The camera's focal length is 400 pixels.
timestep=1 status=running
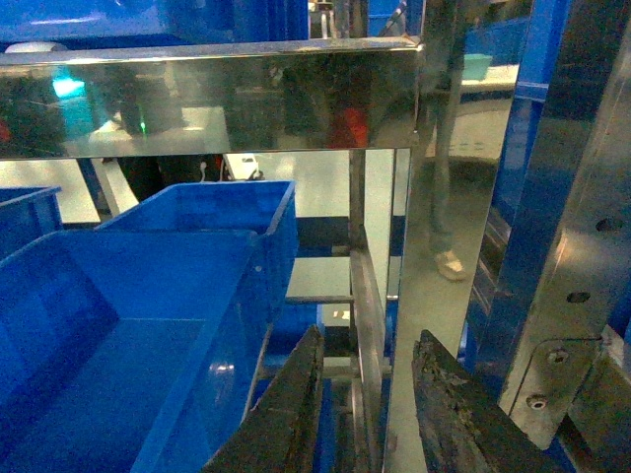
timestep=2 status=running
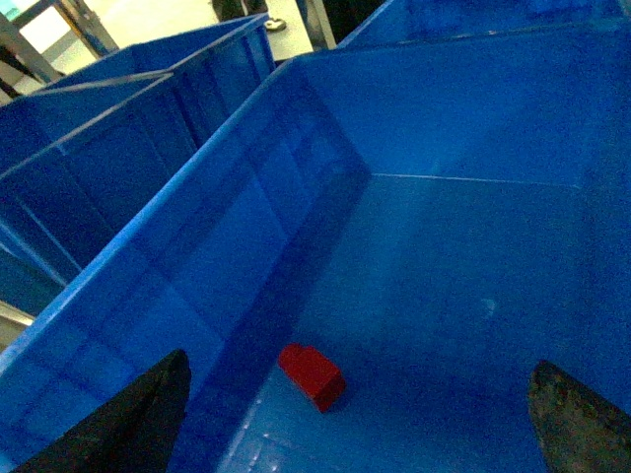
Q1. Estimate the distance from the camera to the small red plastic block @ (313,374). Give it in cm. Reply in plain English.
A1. From the lens, the small red plastic block @ (313,374) is about 33.1 cm away.

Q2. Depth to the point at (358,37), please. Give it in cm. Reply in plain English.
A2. From the look of it, the point at (358,37) is 63.9 cm from the camera.

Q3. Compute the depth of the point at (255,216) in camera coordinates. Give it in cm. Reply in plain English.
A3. The scene depth at the point at (255,216) is 42.7 cm.

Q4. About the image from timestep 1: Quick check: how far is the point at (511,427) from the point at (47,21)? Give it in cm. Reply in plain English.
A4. Going straight from the point at (511,427) to the point at (47,21) covers 25.0 cm.

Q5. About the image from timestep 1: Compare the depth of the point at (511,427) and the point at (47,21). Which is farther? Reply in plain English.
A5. Between the point at (47,21) and the point at (511,427), the one that lies farther from the camera is the point at (47,21).

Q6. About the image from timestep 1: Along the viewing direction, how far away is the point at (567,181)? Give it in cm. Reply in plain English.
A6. The camera sees the point at (567,181) at a depth of 20.2 cm.

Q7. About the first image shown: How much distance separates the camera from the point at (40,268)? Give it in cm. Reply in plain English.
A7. Measured from the camera, the point at (40,268) is 56.3 cm away.

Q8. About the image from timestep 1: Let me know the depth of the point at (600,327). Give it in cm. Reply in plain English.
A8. The point at (600,327) appears at a camera distance of 25.3 cm.

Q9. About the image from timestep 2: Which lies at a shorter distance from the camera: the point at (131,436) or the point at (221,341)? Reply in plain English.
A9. Of the point at (131,436) and the point at (221,341), the camera is closer to the point at (131,436).

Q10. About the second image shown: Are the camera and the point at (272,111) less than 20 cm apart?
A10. No.

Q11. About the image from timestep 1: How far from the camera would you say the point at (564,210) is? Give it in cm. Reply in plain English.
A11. The point at (564,210) appears at a camera distance of 20.7 cm.

